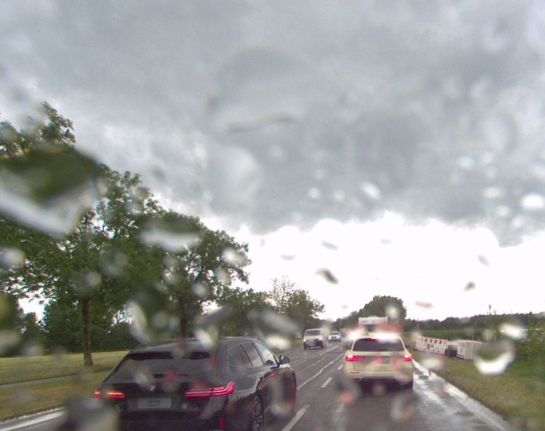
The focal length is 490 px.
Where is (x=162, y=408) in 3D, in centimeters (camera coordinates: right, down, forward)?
(-111, 195, 496)

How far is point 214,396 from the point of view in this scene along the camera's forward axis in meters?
5.06

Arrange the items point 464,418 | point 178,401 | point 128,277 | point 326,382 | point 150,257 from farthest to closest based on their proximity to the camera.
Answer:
point 150,257 → point 128,277 → point 326,382 → point 464,418 → point 178,401

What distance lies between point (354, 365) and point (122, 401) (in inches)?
284

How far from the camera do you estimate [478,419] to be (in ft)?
23.3

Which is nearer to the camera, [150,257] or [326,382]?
[326,382]

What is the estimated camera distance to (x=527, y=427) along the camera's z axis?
6213 millimetres

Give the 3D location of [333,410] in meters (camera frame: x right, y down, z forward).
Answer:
(1.13, 3.64, 8.73)

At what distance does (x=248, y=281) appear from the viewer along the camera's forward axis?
45.5m

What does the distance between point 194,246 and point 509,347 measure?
92.1 feet

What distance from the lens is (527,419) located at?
6.49 m

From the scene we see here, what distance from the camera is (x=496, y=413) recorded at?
755 cm

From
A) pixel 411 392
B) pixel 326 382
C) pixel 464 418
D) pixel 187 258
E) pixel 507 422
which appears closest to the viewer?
pixel 507 422

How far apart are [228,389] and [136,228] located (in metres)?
26.9

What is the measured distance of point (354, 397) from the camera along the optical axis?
35.0 feet

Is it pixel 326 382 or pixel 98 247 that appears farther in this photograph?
pixel 98 247

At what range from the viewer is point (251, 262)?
4507cm

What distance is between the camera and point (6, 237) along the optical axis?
58.7 feet

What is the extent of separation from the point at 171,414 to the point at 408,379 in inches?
291

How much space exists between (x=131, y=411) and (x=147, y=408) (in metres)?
0.16

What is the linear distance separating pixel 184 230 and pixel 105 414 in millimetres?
39308

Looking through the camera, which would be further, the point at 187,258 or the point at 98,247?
the point at 187,258

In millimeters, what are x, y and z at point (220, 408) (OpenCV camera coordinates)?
(-558, 2022, 5073)
